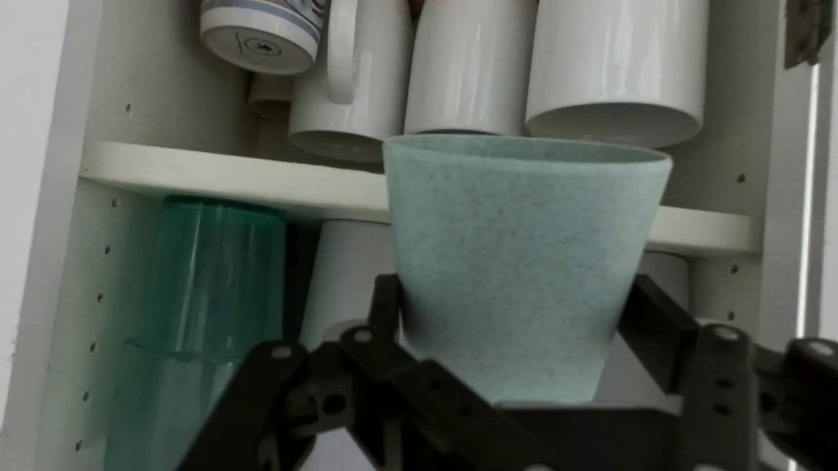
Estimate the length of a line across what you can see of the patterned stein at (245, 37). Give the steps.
True span ≈ 7.1 cm
Opposite edges: (200, 37), (320, 37)
Span in the image = 320 - 200 = 120 px
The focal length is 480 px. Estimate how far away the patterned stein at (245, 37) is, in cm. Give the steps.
Distance from the camera = focal length · true span / span in the image = 480 · 7.1 / 120 = 28.4 cm
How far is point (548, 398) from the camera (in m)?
0.141
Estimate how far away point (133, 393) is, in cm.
23.8
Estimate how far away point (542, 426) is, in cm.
9.1
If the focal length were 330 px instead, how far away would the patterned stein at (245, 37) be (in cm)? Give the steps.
Distance from the camera = focal length · true span / span in the image = 330 · 7.1 / 120 = 19.5 cm
